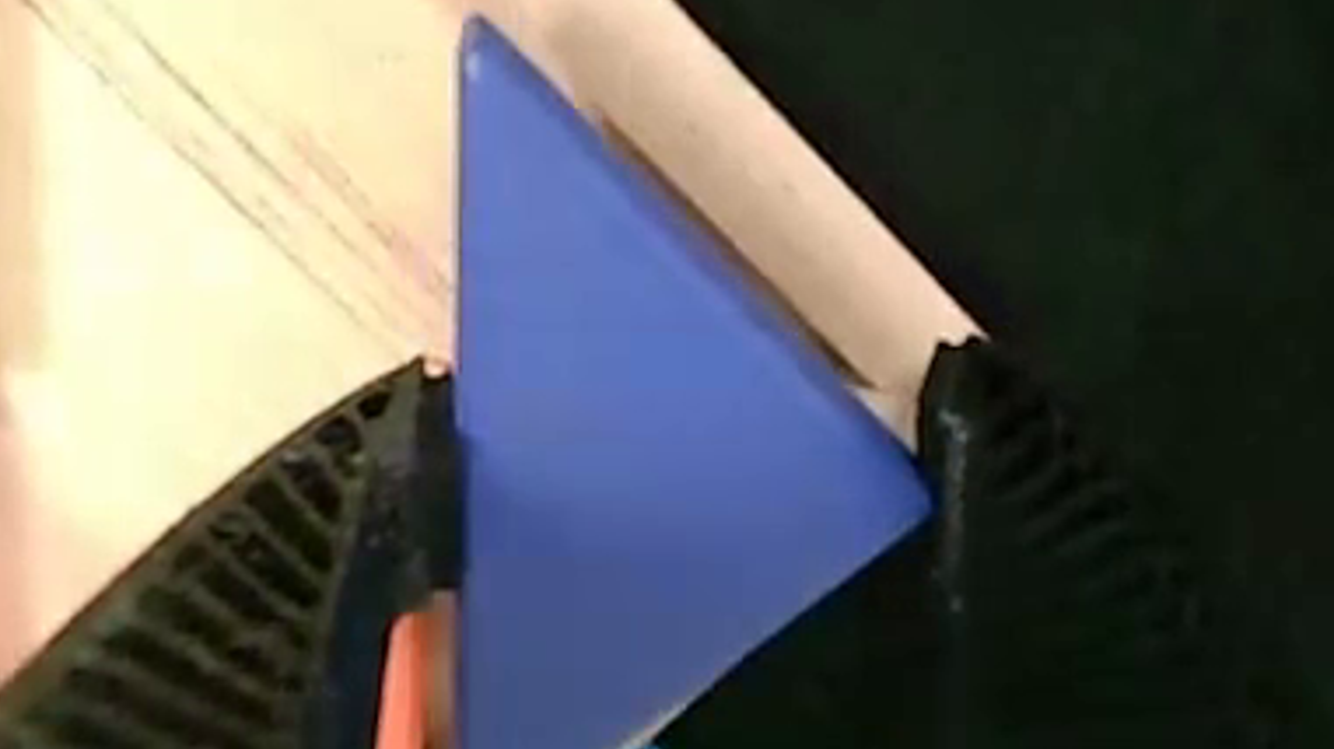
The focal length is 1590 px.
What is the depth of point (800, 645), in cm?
14.6
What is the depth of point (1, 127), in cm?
12.4
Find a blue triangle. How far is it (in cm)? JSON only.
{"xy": [681, 481], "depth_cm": 12.1}
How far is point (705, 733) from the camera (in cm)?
14.7
